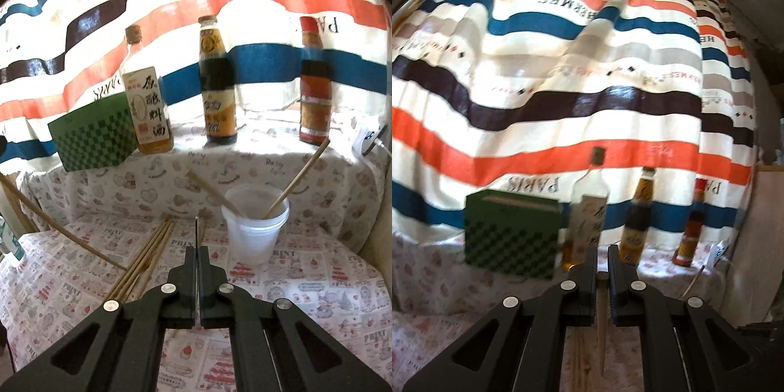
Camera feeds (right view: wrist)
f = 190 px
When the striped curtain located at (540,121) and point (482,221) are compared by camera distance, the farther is the striped curtain located at (540,121).
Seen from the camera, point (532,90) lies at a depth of 14.3 inches.
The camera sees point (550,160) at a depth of 15.8 inches.
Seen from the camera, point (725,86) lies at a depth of 14.7 inches.
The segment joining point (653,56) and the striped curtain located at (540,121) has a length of 13.4 inches.
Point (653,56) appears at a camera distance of 14.2 inches.
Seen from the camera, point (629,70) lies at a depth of 13.8 inches.
